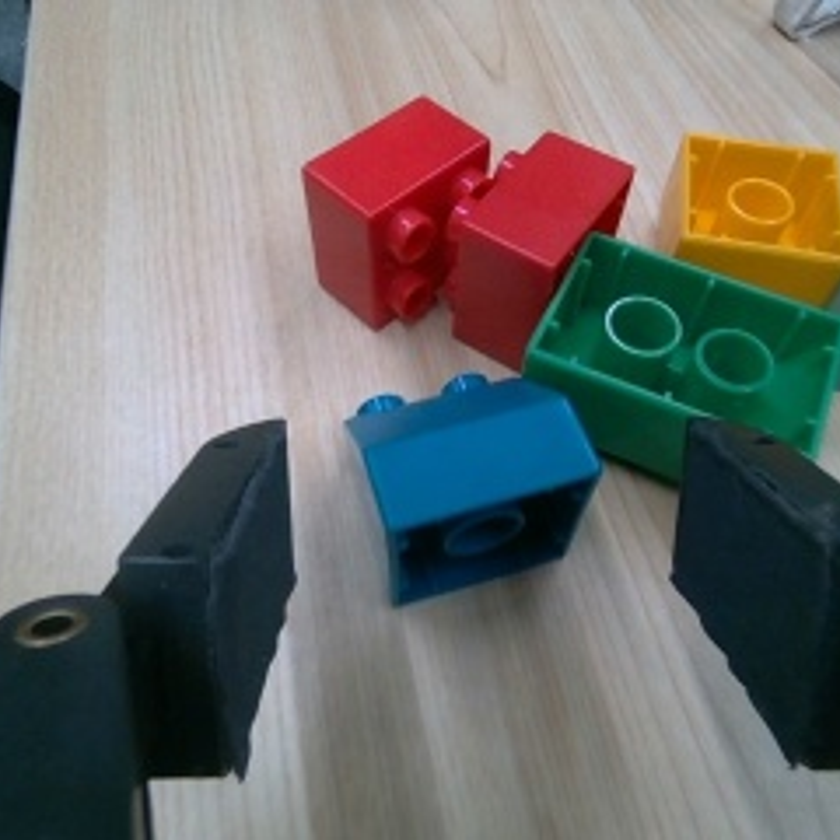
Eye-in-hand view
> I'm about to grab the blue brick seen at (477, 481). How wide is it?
3.2 cm
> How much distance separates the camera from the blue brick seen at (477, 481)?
About 10.7 cm from the camera.
